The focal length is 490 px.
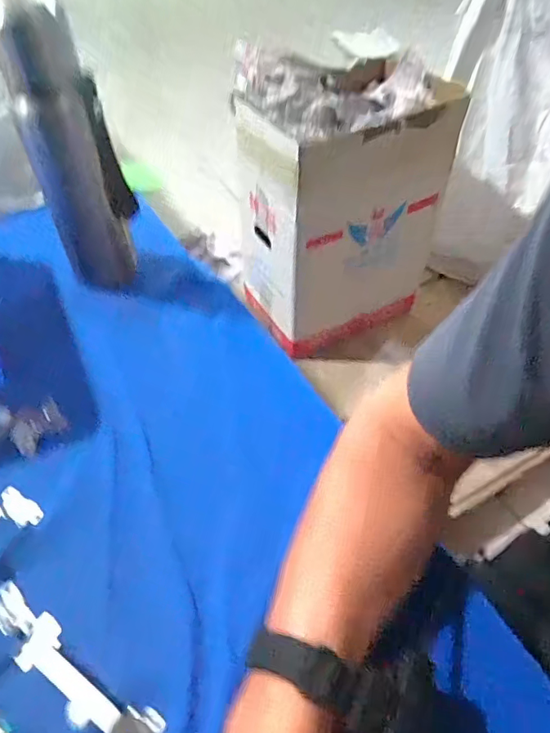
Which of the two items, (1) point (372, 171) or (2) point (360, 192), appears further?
(2) point (360, 192)

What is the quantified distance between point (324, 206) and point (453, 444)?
119.2cm

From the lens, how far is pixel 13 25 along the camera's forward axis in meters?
0.39

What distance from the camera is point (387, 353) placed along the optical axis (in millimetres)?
1371

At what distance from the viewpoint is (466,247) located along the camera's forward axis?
1472mm

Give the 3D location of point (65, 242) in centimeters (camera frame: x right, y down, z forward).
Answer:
(-22.0, -12.8, 51.8)

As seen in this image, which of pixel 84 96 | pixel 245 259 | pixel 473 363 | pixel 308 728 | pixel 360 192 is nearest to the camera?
pixel 308 728

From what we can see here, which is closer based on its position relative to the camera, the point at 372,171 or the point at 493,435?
the point at 493,435

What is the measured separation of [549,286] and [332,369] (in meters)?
1.05

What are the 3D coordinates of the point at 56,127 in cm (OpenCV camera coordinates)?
(-19.3, -20.8, 44.5)

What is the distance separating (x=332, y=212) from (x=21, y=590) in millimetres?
1294

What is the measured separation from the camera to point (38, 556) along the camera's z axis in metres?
0.35

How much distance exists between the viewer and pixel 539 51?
3.922 feet

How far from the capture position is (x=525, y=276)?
0.24 m

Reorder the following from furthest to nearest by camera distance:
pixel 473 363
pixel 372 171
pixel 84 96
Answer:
1. pixel 372 171
2. pixel 84 96
3. pixel 473 363

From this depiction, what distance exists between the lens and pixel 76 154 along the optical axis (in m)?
0.46

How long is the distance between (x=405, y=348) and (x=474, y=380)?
1126 mm

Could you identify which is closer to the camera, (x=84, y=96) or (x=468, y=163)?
(x=84, y=96)

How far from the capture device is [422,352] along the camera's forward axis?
0.32m

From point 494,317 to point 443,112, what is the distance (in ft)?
3.27

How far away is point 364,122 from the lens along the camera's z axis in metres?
1.18

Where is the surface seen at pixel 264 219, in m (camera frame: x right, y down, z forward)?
(-0.027, -0.317, 1.132)

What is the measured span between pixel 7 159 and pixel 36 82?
0.22 metres
